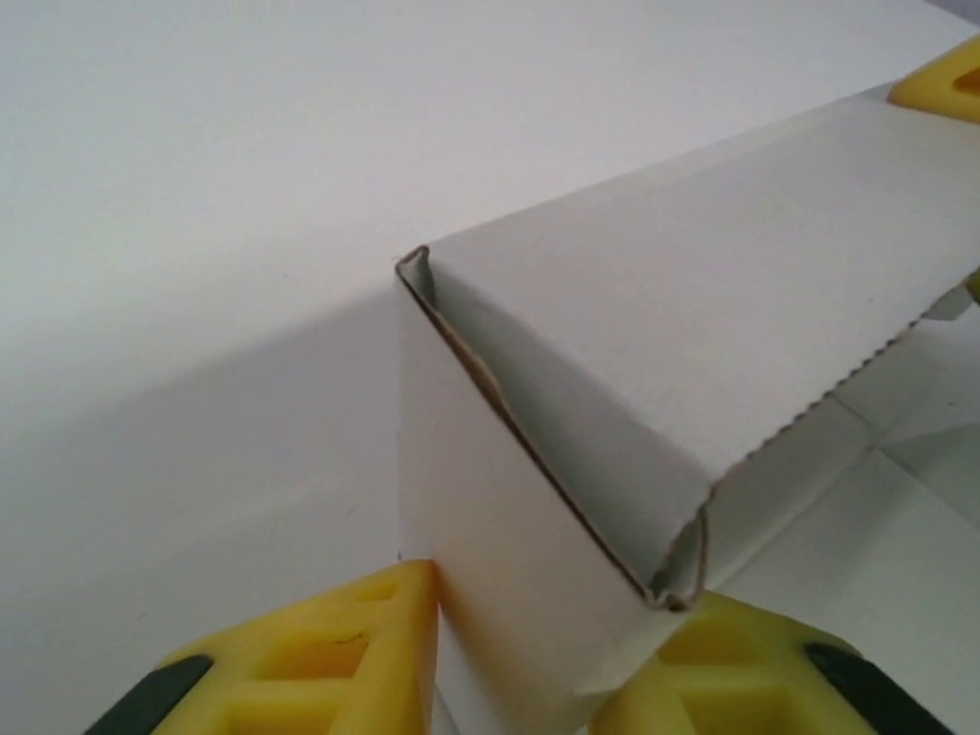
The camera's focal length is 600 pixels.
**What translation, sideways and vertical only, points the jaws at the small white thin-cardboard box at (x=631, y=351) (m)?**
0.012 m right and 0.049 m up.

